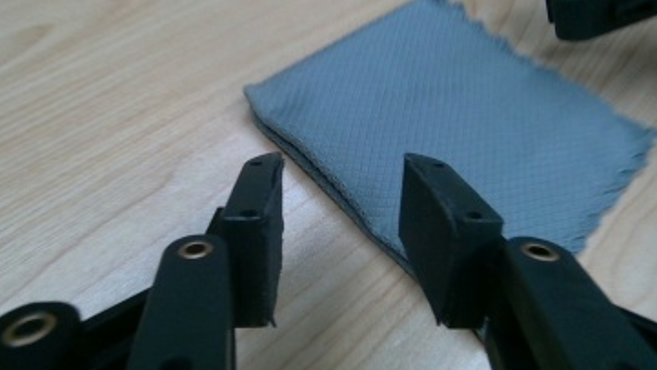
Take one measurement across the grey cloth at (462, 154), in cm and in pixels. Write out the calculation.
Real size: about 12.3 cm
Opposite edges: (312, 56), (585, 235)
Size in the image = sqrt((585 - 312)^2 + (235 - 56)^2) = 326 px
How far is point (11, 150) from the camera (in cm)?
13.2
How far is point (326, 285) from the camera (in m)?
0.119
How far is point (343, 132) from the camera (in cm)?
14.9
